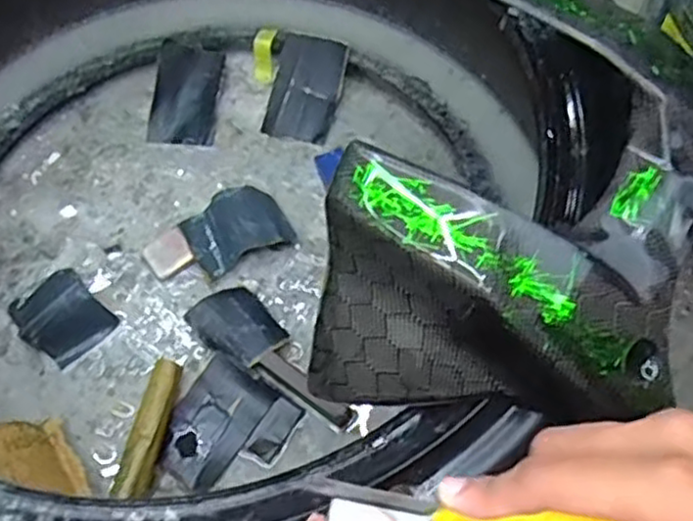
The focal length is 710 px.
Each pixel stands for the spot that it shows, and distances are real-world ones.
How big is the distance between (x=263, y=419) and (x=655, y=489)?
447 mm

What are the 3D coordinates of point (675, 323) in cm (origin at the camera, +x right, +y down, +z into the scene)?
(31.4, 6.0, 68.0)

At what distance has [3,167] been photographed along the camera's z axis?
743mm

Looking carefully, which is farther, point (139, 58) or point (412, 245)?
point (139, 58)

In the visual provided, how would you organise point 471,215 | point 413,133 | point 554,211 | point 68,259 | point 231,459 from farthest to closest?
1. point 413,133
2. point 68,259
3. point 231,459
4. point 554,211
5. point 471,215

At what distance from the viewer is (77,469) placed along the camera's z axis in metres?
0.583

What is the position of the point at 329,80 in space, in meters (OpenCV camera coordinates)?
(-0.018, -0.193, 0.769)

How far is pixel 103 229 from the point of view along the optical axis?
0.717m

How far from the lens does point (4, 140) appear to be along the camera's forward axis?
723 millimetres

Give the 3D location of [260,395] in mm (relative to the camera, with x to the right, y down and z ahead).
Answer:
(-76, 119, 633)

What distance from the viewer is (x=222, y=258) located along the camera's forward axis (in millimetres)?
675

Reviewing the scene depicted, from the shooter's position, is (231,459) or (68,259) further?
(68,259)

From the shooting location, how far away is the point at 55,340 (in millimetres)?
652

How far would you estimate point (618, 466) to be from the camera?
0.230 m

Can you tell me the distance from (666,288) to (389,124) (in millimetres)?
468

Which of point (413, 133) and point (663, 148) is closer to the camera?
point (663, 148)

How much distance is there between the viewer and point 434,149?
761mm

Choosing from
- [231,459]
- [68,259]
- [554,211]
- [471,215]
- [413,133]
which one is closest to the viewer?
[471,215]

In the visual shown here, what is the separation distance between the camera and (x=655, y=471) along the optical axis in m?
0.223

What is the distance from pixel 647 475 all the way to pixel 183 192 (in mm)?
595

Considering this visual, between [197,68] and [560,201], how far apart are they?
0.477m

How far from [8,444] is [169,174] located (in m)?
0.308

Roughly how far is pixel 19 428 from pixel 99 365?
0.290ft
